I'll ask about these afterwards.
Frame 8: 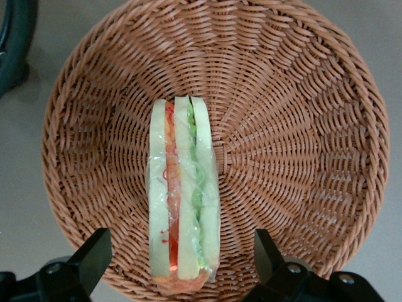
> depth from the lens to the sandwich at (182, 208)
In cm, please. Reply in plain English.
The distance from the camera to the sandwich at (182, 208) comes out to 16.0 cm.
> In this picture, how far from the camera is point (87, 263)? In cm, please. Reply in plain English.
Along the camera's viewing axis, point (87, 263) is 11.7 cm out.
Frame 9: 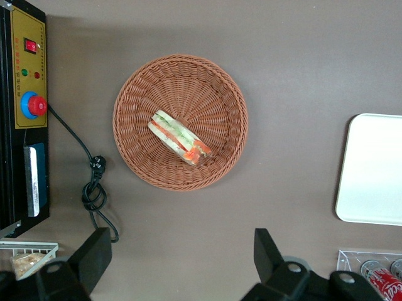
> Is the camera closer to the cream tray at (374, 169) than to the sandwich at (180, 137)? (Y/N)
N.
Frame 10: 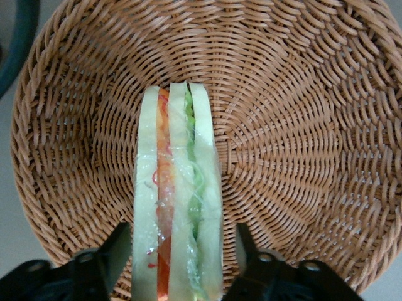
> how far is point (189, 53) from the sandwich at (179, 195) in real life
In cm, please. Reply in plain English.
The estimated distance from point (189, 53) to the sandwich at (179, 195) is 12.2 cm.
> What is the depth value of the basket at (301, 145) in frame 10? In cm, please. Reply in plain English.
The distance from the camera to the basket at (301, 145) in frame 10 is 20.4 cm.
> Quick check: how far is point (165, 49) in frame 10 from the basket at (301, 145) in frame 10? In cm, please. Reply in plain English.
The Euclidean distance from point (165, 49) in frame 10 to the basket at (301, 145) in frame 10 measures 13.8 cm.
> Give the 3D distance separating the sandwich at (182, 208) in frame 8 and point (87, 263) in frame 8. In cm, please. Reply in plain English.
The 3D distance between the sandwich at (182, 208) in frame 8 and point (87, 263) in frame 8 comes to 6.3 cm.
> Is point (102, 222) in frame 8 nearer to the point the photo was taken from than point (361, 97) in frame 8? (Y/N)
N.
